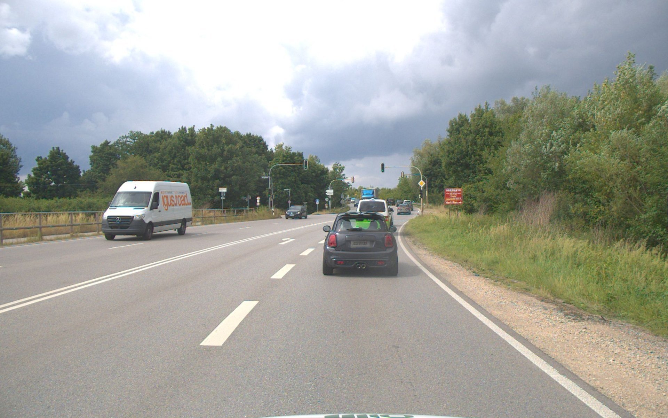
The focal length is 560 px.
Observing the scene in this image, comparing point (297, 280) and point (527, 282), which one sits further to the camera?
point (527, 282)

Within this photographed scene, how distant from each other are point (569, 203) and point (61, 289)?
18.9 meters

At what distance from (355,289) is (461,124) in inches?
1929

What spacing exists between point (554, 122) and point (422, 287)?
18275mm

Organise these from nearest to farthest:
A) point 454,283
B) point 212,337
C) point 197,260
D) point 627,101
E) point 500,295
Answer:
1. point 212,337
2. point 500,295
3. point 454,283
4. point 197,260
5. point 627,101

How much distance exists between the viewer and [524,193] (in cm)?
2953

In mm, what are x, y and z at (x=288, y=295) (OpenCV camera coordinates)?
(-905, 1507, 9941)

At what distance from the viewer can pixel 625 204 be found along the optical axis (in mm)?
17533

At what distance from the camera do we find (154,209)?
2587 cm

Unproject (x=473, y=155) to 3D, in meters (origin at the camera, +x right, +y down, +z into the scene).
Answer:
(13.03, -4.63, 54.75)

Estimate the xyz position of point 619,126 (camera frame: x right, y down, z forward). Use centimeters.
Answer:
(914, -245, 1835)

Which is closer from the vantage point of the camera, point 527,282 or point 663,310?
point 663,310

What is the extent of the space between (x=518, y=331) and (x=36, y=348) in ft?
18.6

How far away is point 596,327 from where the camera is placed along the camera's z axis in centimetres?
775

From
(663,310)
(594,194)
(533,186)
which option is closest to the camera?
(663,310)

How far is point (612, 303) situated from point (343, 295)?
15.2 feet

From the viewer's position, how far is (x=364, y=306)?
8875 mm

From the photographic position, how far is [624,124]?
18159mm

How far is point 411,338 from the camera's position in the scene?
6730 millimetres

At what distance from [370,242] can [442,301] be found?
3142 millimetres

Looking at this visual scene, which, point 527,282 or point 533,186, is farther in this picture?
point 533,186

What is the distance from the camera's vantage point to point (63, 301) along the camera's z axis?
912 centimetres

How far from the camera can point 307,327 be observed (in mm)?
7342
